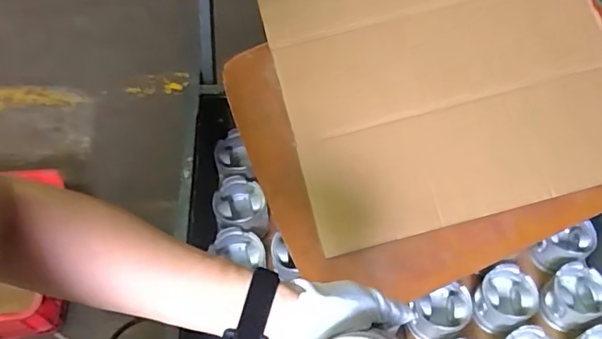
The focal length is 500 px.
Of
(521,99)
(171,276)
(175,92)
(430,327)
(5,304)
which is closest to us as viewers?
(171,276)

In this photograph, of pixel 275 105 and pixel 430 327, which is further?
pixel 275 105

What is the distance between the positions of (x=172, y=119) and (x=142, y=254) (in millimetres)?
1409

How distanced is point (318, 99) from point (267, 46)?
0.132 metres

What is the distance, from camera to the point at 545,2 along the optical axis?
0.860 m

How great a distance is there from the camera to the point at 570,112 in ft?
2.647

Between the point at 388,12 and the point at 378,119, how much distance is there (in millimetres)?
198

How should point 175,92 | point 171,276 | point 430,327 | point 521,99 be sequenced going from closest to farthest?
point 171,276 < point 430,327 < point 521,99 < point 175,92

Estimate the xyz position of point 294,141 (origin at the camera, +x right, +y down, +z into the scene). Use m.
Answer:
(-0.009, -0.046, 0.828)

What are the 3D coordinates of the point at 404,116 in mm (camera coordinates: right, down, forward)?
(173, -88, 830)

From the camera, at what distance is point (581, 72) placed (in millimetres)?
821

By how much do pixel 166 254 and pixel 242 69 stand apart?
0.541 m

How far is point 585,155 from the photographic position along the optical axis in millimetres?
779

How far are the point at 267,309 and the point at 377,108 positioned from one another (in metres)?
0.523

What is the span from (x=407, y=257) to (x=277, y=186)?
0.245 meters

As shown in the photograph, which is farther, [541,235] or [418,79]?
[418,79]

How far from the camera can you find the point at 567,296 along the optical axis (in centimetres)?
76.7

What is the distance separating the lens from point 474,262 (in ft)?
2.457

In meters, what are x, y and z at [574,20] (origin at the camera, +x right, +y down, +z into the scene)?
(0.470, -0.256, 0.841)

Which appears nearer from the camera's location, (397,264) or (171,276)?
(171,276)

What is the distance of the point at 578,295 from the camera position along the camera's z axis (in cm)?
79.9

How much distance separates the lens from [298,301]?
14.85 inches

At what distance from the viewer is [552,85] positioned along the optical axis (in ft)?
2.702
